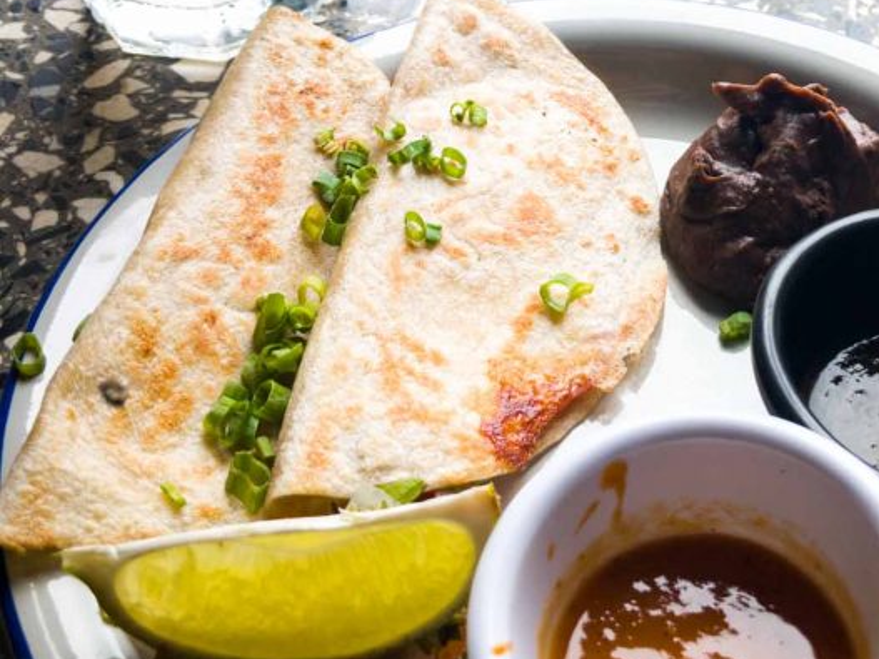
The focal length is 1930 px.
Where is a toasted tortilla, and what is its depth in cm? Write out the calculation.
Location: (477, 294)
Opposite edges: (389, 477), (564, 47)
Size in the image = √((564 − 389)² + (477 − 47)²) = 464 px
True size ≈ 9.7 cm
Depth = focal length × true size / size in the image = 1930 × 9.7 / 464 = 40.3 cm
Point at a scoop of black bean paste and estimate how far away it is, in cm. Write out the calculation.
Location: (768, 182)
Opposite edges: (673, 259), (851, 114)
Size in the image = √((851 − 673)² + (259 − 114)²) = 230 px
True size ≈ 4.8 cm
Depth = focal length × true size / size in the image = 1930 × 4.8 / 230 = 40.3 cm
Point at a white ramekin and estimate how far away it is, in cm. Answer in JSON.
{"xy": [718, 501], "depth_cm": 34.7}
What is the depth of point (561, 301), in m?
0.40
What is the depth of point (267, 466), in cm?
36.9
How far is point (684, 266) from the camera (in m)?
0.41
